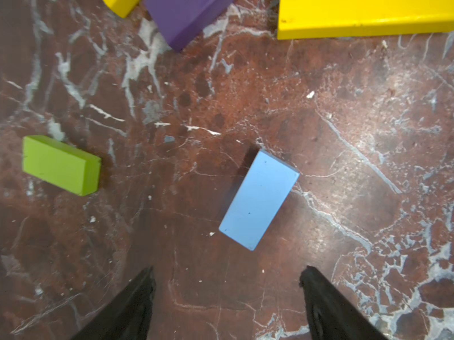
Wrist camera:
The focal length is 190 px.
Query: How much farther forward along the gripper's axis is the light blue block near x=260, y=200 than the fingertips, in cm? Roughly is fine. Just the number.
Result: 4
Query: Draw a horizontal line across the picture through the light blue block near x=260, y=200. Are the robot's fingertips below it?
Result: yes
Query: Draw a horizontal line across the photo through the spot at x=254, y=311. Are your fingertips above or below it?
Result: above
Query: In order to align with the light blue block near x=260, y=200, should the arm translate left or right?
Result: right
